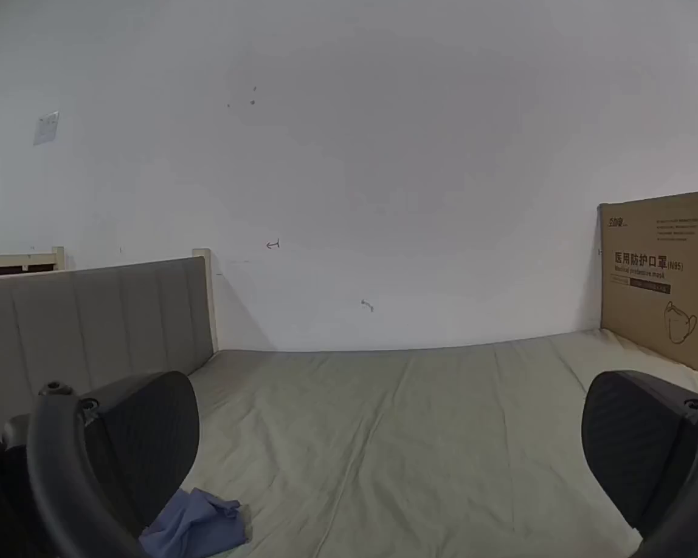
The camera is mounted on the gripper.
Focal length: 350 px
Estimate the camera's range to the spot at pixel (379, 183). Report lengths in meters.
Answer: 1.171m.
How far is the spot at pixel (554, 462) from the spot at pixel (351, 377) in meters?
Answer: 0.614m.
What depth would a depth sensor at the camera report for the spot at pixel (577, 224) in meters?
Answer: 1.114m.
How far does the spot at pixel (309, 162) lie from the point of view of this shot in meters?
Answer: 1.187m.
